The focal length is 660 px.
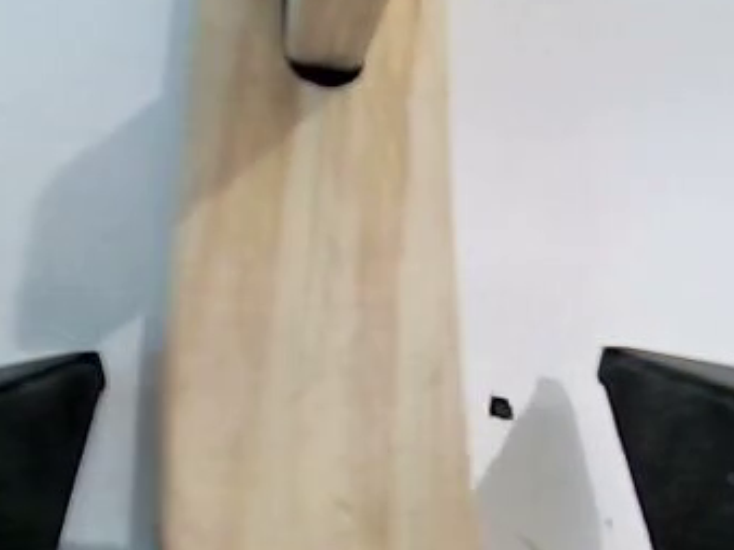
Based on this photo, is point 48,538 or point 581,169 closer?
point 48,538

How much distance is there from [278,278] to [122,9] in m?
0.06

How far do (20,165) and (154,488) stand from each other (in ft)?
0.18

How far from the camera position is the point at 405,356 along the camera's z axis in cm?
8.2

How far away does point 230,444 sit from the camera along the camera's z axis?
0.247 ft

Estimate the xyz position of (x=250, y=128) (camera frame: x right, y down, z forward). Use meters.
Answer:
(-0.015, -0.019, 0.086)

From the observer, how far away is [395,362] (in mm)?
81

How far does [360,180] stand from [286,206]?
10 mm

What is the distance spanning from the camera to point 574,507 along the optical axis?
0.10 m

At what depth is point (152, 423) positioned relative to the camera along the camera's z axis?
0.09m

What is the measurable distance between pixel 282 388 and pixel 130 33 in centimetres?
7.2

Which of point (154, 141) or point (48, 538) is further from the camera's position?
point (154, 141)

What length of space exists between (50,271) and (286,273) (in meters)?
0.04

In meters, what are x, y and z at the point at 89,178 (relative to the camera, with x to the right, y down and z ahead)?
(-0.044, -0.015, 0.104)

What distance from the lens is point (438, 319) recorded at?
0.09 m

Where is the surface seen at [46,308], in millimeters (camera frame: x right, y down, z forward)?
(-48, 5, 96)

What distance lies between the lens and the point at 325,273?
82mm

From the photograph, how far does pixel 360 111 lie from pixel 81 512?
0.07 metres

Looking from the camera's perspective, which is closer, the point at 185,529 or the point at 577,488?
the point at 185,529

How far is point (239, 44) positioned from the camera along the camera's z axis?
90 mm

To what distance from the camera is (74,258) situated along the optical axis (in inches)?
3.89
